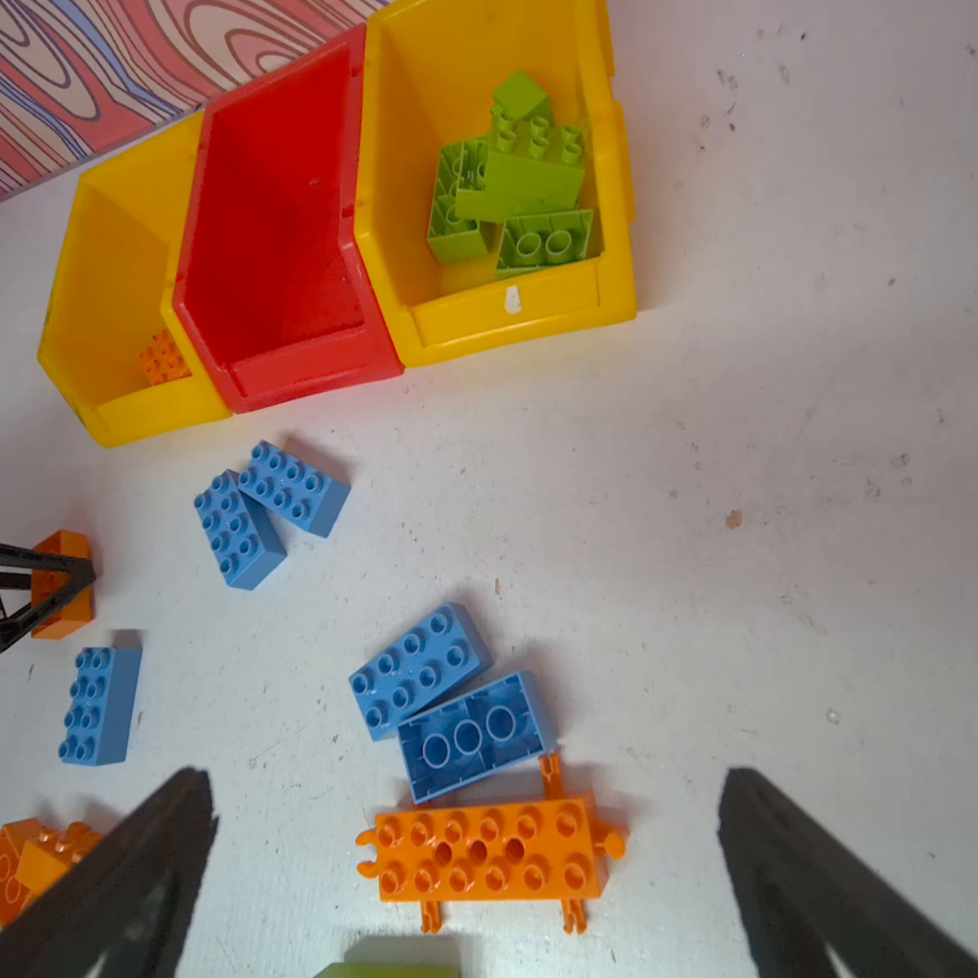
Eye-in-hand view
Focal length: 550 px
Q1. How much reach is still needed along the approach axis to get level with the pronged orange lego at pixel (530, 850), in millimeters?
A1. 73 mm

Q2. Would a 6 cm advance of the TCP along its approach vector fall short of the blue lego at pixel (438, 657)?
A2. yes

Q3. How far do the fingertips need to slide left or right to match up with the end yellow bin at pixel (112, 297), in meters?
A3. left 0.26 m

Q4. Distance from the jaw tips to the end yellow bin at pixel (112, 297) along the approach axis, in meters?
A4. 0.35 m

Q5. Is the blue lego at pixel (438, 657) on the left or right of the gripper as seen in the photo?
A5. left

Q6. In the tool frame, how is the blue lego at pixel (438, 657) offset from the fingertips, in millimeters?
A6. left 15 mm, down 91 mm, forward 133 mm

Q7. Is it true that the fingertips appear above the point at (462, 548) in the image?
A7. no

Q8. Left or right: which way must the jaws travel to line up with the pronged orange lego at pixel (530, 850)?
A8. right

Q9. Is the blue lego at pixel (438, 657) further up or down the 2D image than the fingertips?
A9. up

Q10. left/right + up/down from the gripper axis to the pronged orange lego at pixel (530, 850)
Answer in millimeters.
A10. right 24 mm, down 130 mm

